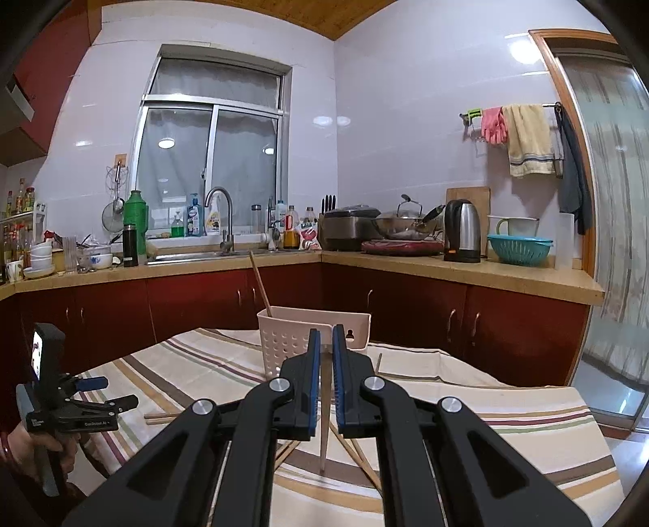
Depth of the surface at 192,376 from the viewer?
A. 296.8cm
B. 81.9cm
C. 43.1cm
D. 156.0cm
C. 43.1cm
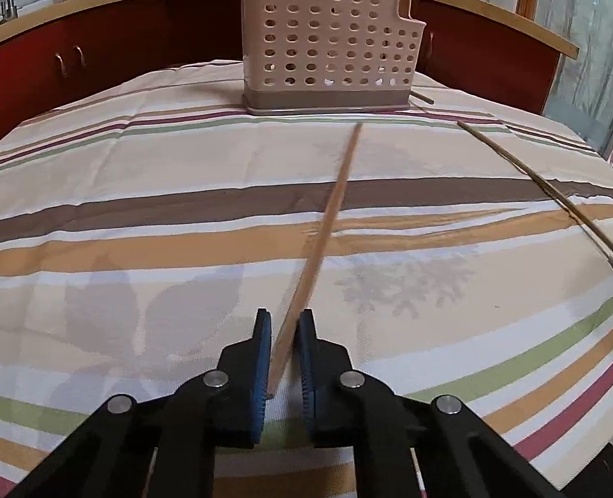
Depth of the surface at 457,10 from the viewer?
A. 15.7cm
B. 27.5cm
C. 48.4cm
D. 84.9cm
C. 48.4cm
